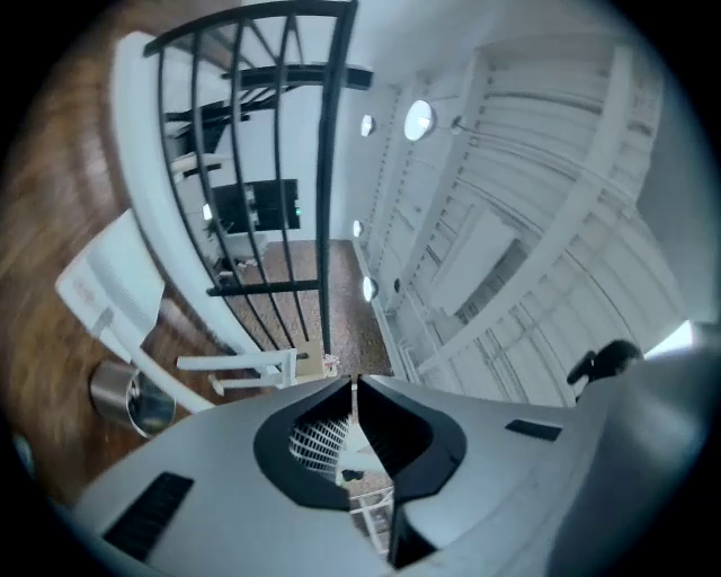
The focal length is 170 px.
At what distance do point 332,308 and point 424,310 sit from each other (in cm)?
271.5

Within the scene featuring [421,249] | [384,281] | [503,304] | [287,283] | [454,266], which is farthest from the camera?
[384,281]

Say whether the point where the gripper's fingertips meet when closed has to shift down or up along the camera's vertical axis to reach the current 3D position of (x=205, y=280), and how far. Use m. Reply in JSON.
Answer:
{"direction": "up", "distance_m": 0.098}

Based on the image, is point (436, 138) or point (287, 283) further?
point (436, 138)

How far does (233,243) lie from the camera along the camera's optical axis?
17.940 feet

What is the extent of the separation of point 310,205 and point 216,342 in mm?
5423

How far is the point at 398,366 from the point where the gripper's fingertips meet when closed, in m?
4.495

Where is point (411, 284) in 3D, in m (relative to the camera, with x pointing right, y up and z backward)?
(1.281, 0.049, -4.081)

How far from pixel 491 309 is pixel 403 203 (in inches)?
130.99

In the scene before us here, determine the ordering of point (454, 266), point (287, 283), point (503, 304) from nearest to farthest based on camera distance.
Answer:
point (287, 283), point (503, 304), point (454, 266)

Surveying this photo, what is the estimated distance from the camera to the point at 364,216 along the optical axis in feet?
20.261

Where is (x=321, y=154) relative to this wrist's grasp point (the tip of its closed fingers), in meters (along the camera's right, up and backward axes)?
(-0.162, 0.590, -0.475)

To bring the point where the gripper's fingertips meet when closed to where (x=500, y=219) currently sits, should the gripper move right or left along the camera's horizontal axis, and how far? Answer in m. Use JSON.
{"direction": "right", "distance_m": 1.509}

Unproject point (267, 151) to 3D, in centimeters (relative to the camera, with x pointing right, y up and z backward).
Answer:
(-260.0, 382.4, -372.3)

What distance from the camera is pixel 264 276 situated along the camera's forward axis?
1.017m

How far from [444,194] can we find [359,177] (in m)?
3.521

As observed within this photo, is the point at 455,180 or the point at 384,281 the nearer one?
the point at 455,180

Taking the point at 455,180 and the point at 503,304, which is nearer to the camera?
the point at 503,304

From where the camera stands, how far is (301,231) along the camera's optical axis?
618.3 centimetres

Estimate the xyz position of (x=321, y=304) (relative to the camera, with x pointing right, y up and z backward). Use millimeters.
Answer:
(-306, -148, -1350)

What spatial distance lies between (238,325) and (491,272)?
108.14 inches

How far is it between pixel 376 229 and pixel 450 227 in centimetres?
283.6

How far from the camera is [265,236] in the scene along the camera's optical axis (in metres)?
5.741

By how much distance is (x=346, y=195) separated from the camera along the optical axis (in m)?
5.393

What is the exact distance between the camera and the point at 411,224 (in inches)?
147.70

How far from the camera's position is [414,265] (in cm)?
367.0

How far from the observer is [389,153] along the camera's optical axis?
4.266 metres
